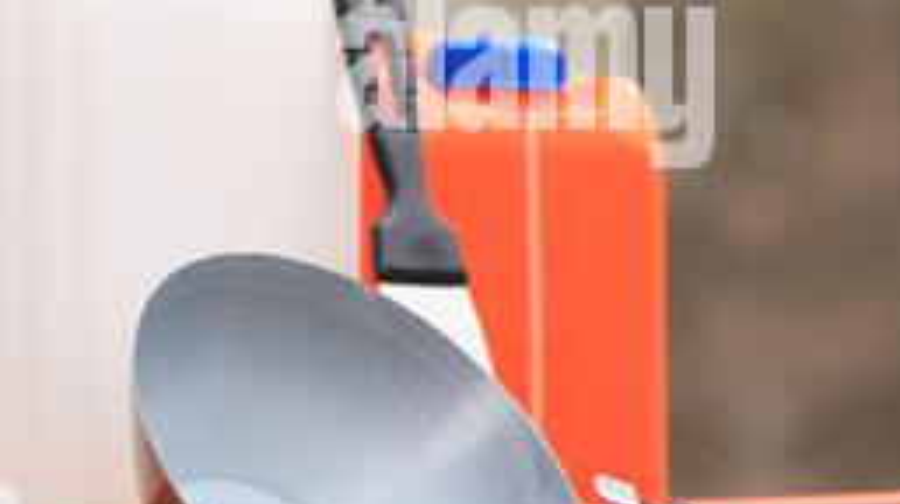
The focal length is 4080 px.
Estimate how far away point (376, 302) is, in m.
1.580
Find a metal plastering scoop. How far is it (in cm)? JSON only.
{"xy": [348, 488], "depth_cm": 153.9}
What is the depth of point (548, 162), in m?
1.748
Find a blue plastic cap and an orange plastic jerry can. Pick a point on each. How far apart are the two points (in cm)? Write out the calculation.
Blue plastic cap: at (495, 64), depth ≈ 176.7 cm
Orange plastic jerry can: at (555, 243), depth ≈ 174.8 cm
Difference in the image plane ≈ 8.1 cm
Depth difference = 176.7 - 174.8 = 1.9 cm
Total distance = √(difference in the image plane² + depth difference²) = √(8.1² + 1.9²) = 8.3 cm
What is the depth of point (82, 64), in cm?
162.3
